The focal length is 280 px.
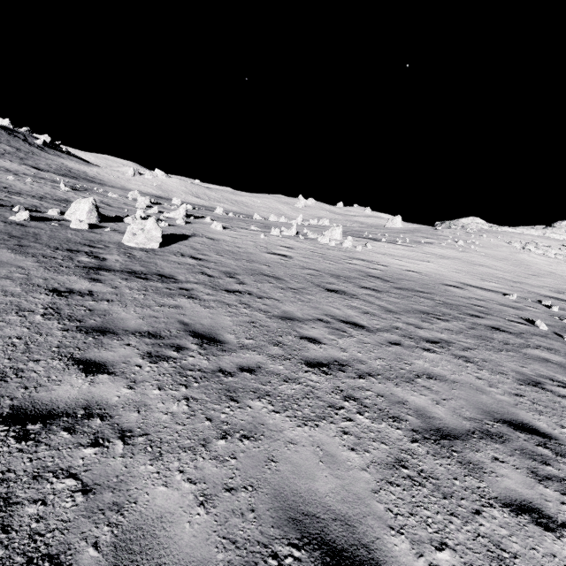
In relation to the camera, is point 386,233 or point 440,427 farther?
point 386,233

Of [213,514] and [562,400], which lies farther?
[562,400]

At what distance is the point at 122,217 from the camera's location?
1988 cm

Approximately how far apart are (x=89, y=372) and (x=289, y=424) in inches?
113

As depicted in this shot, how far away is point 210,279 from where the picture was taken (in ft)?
31.1

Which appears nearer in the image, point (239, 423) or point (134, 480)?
point (134, 480)

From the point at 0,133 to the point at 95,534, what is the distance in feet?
352

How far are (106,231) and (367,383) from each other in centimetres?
1421

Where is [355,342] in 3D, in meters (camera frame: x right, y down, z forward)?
(1.71, 1.42, 6.73)

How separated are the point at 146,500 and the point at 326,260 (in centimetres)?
1518

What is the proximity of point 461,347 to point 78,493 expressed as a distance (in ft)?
27.9

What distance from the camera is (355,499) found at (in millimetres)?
2943

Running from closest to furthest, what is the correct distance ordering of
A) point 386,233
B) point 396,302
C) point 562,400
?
1. point 562,400
2. point 396,302
3. point 386,233

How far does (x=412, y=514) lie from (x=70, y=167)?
90733mm

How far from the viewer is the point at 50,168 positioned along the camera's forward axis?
187ft

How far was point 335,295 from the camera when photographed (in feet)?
33.8

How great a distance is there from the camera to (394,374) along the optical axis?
18.4 feet

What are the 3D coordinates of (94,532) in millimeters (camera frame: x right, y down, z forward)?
(-1484, 1964, 2225)

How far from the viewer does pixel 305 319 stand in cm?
757

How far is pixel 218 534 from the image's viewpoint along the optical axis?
7.83 feet

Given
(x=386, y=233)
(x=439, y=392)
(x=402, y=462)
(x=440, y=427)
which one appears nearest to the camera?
(x=402, y=462)

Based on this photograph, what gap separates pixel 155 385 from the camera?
4.00 meters

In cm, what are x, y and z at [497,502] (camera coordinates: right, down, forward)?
(245, 251, 323)
